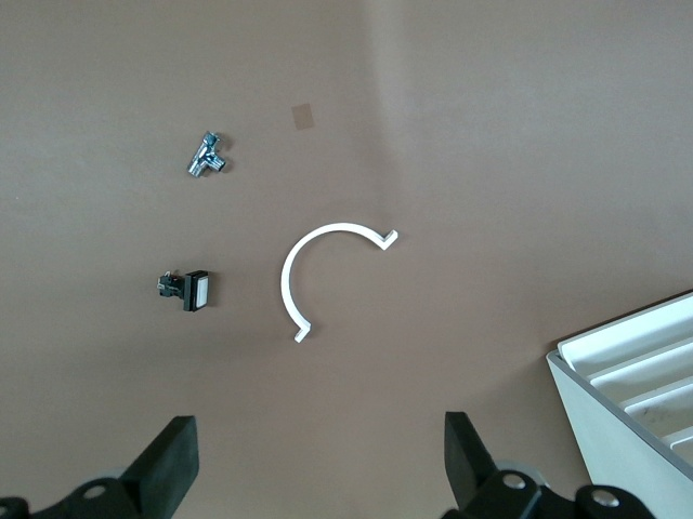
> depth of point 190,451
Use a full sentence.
Relative to the camera, point 190,451 sits at a depth of 14.6 cm.
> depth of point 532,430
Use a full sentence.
Relative to the camera, point 532,430 sits at a depth of 62.0 cm.
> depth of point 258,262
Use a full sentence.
Relative to the camera, point 258,262 sits at a depth of 57.4 cm.
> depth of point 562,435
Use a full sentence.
Relative to the camera, point 562,435 sits at a depth of 62.2 cm.
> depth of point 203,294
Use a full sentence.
Relative to the camera, point 203,294 sits at a depth of 56.7 cm.
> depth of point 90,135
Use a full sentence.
Relative to the camera, point 90,135 sits at a depth of 54.2 cm.
